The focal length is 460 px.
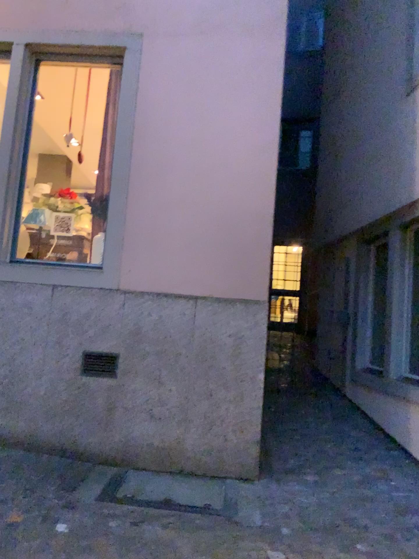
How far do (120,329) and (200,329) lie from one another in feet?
2.22

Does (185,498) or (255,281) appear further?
(255,281)

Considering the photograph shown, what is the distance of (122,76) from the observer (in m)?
4.18

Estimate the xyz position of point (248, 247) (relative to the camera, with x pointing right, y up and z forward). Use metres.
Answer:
(0.34, 0.23, 3.92)

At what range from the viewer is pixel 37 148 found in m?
4.49

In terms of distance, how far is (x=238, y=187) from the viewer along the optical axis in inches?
157

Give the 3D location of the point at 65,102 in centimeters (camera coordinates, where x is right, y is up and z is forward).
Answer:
(-142, 170, 459)

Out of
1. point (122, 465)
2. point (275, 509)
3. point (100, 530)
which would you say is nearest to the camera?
point (100, 530)

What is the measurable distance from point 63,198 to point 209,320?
1.79 m

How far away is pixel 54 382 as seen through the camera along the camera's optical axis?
3820 mm

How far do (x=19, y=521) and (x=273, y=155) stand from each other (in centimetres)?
324

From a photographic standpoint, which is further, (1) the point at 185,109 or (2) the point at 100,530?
(1) the point at 185,109

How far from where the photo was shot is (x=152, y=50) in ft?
13.7

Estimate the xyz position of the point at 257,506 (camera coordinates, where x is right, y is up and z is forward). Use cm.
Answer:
(33, -159, 314)

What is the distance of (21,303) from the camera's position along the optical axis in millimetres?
3934

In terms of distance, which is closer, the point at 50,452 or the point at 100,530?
the point at 100,530

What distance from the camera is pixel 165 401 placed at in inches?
148

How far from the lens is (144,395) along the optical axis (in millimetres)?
3770

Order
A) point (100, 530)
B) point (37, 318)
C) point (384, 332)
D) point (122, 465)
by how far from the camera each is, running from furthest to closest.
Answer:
point (384, 332), point (37, 318), point (122, 465), point (100, 530)

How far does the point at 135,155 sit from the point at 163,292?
1245 mm

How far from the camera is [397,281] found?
469 centimetres

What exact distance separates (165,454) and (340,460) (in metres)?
1.52

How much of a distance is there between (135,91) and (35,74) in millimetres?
1060
